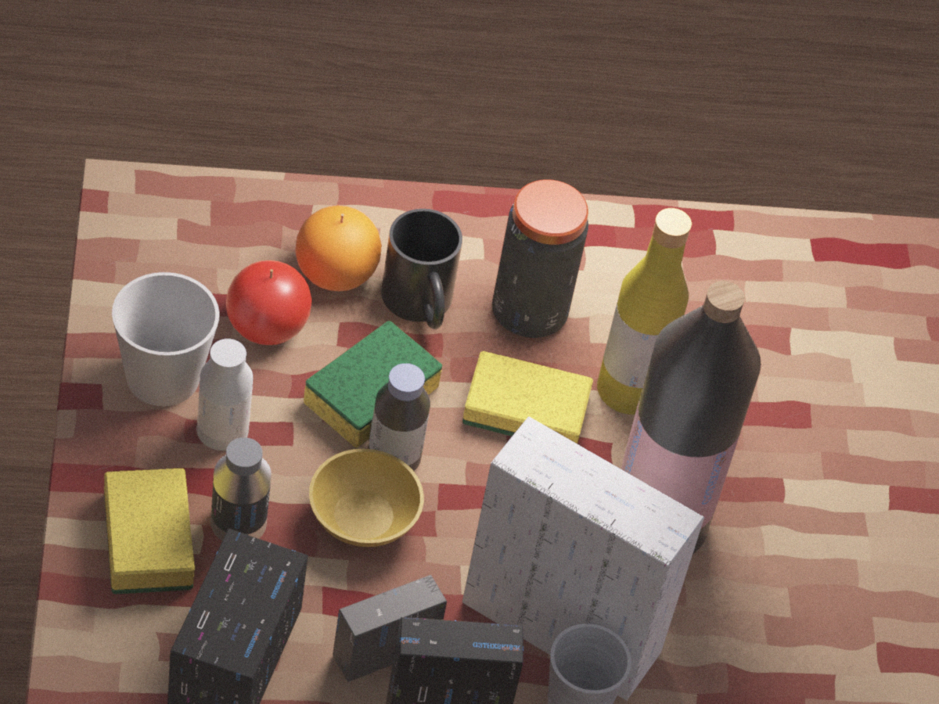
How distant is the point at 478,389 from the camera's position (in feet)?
7.831

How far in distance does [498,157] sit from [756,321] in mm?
996

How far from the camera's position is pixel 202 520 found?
2298 millimetres

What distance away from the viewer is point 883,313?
8.311ft

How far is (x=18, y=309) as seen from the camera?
3209 mm

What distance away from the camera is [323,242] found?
95.30 inches

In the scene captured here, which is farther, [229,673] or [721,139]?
[721,139]

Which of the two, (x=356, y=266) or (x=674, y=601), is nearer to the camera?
(x=674, y=601)

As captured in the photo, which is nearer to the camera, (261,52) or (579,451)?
(579,451)

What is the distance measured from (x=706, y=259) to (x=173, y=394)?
537mm

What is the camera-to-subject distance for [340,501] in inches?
91.42

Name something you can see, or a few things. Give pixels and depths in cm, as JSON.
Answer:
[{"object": "bottle", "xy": [645, 312], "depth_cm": 231.4}]

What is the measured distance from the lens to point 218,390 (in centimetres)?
228.4

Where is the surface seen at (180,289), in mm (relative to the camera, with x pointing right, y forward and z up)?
(-253, 2354, 55)

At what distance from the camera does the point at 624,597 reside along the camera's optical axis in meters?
2.138

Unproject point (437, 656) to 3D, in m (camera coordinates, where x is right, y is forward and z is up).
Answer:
(-0.025, 2.044, -0.232)

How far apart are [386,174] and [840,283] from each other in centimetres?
98.8

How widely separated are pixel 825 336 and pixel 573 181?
97.7 centimetres
